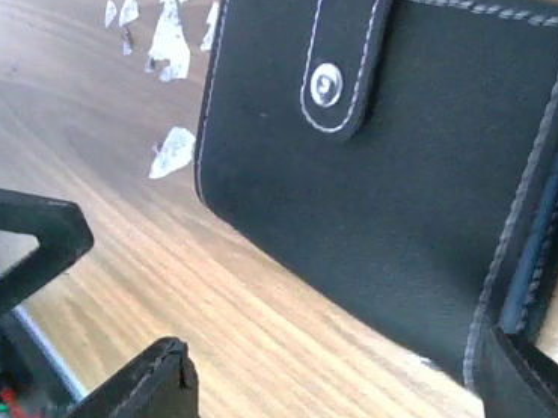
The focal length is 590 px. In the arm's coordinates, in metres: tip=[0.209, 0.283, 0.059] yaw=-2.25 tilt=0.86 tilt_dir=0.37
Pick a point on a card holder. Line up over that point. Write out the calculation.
Card holder: at (395, 195)
Where the gripper would land: (443, 326)
Gap right in the image ≈ -0.012 m
Gap up in the image ≈ 0.025 m
Image right, in the arm's axes = (cos(yaw), sin(yaw)) = (cos(-2.25), sin(-2.25)) = (-0.628, -0.778)
Image up, in the arm's axes = (-sin(yaw), cos(yaw)) = (0.778, -0.628)
Move = gap right · image right + gap up · image up = -0.012 · (-0.628, -0.778) + 0.025 · (0.778, -0.628) = (0.027, -0.006) m
Target = tip + move = (0.209, 0.283) + (0.027, -0.006) = (0.236, 0.277) m
Length of the move = √(0.027² + (-0.006)²) = 0.028 m
Lined up before moving (within 0.02 m)? 0.028 ≥ 0.02, so no
